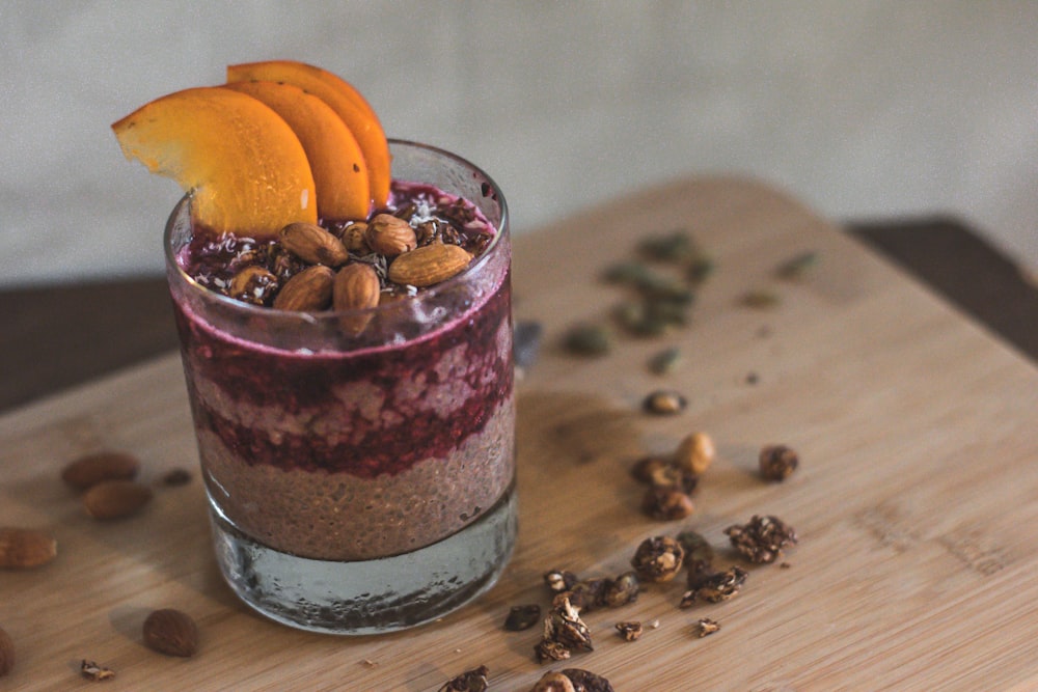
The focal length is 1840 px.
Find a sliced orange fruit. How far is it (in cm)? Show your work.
Pixel: (224, 158)
Endpoints: (137, 110), (316, 210)
Size in pixels = sqrt((316 - 137)^2 + (210 - 110)^2) = 205 px
Actual size ≈ 4.8 cm
Depth = focal length * actual size / size in pixels = 1840 * 4.8 / 205 = 43.1 cm
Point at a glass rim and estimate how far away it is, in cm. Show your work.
Pixel: (367, 310)
Endpoints: (184, 282), (508, 226)
Size in pixels = sqrt((508 - 184)^2 + (282 - 226)^2) = 329 px
Actual size ≈ 7.4 cm
Depth = focal length * actual size / size in pixels = 1840 * 7.4 / 329 = 41.4 cm
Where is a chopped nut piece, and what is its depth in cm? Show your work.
Pixel: (761, 538)
Endpoints: (730, 540), (795, 536)
Size in pixels = sqrt((795 - 730)^2 + (540 - 536)^2) = 65 px
Actual size ≈ 1.7 cm
Depth = focal length * actual size / size in pixels = 1840 * 1.7 / 65 = 48.1 cm
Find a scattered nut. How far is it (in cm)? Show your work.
Pixel: (100, 469)
Endpoints: (61, 475), (139, 462)
Size in pixels = sqrt((139 - 61)^2 + (475 - 462)^2) = 79 px
Actual size ≈ 2.2 cm
Depth = focal length * actual size / size in pixels = 1840 * 2.2 / 79 = 51.2 cm
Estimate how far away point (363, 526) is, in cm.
43.3
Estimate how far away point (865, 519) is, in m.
0.484
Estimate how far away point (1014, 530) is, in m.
0.480
